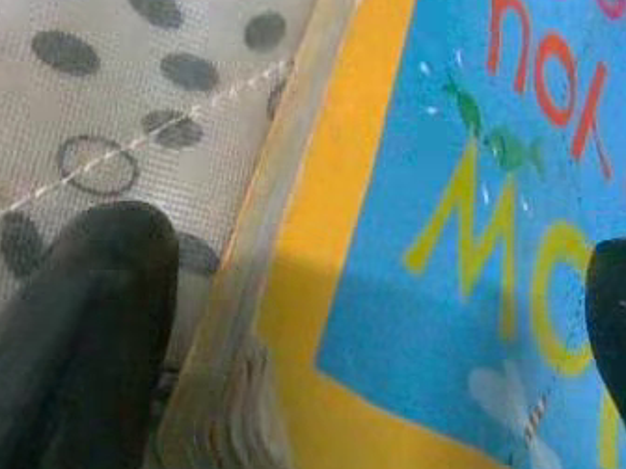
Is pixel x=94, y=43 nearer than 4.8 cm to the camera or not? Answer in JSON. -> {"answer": false}
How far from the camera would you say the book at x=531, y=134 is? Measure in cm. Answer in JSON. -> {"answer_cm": 14.1}
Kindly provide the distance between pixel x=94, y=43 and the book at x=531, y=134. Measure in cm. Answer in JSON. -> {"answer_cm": 8.1}
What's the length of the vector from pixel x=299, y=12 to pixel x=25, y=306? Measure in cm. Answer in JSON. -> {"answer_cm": 6.6}
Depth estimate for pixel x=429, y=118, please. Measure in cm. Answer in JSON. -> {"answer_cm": 12.0}
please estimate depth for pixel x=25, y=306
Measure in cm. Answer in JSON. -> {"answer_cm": 7.7}
